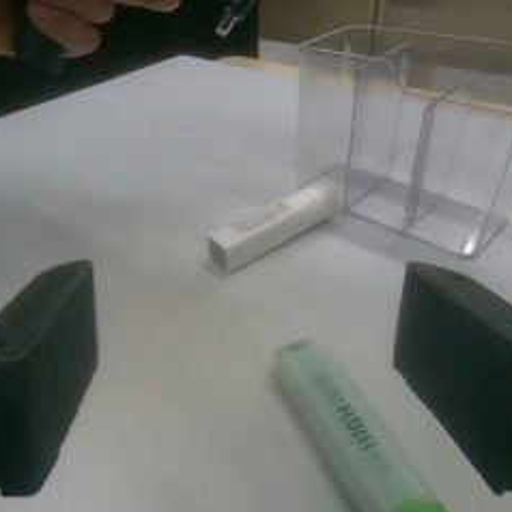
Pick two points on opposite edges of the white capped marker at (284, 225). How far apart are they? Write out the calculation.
True size: about 2.5 cm
Endpoints: (272, 204), (292, 239)
Size in the image = sqrt((292 - 272)^2 + (239 - 204)^2) = 40 px
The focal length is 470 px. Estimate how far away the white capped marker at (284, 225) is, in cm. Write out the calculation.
Distance from the camera = focal length * true size / size in the image = 470 * 2.5 / 40 = 29.4 cm
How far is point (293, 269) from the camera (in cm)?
27.0
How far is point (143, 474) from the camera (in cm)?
18.1
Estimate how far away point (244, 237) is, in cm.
26.7
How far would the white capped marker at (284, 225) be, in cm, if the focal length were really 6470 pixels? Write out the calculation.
Distance from the camera = focal length * true size / size in the image = 6470 * 2.5 / 40 = 404.4 cm
